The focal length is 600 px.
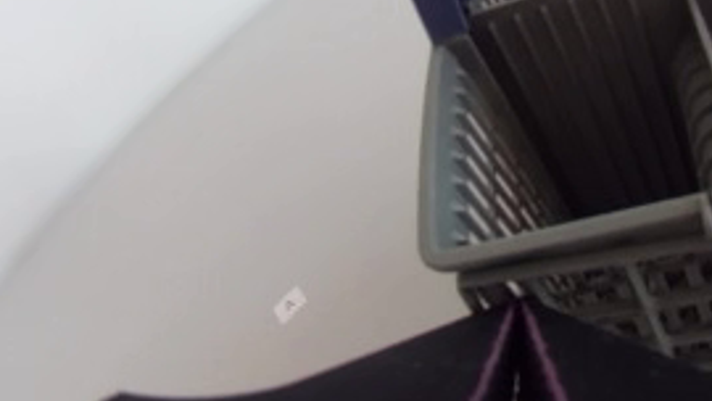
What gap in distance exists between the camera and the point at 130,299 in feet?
1.322

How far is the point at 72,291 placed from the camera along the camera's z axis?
46.8 cm

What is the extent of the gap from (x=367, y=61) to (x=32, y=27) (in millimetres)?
365

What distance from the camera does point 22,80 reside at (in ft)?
1.769

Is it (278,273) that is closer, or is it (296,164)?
(278,273)

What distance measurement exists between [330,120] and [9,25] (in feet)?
1.241

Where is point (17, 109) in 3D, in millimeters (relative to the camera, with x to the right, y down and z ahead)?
(-360, -83, 548)

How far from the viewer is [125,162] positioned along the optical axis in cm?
56.4

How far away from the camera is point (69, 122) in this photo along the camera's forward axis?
58.0 cm

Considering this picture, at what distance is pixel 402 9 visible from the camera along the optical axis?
433 mm

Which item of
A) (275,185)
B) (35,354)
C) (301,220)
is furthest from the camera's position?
(35,354)

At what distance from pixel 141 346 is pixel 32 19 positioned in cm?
35.9

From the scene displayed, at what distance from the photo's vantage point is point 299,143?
15.51 inches

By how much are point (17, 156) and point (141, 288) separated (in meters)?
0.288

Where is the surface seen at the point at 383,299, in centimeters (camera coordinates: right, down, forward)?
(1.2, 4.5, 26.9)

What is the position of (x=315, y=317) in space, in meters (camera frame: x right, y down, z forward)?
(-0.021, 0.057, 0.288)

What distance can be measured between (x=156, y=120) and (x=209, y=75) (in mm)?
71

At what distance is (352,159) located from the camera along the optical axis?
348mm

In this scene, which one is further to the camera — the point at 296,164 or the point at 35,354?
the point at 35,354

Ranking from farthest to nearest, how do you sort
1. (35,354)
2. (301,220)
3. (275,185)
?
(35,354), (275,185), (301,220)

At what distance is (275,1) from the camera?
1.984 feet

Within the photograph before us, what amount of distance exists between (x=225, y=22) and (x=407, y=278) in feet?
1.436
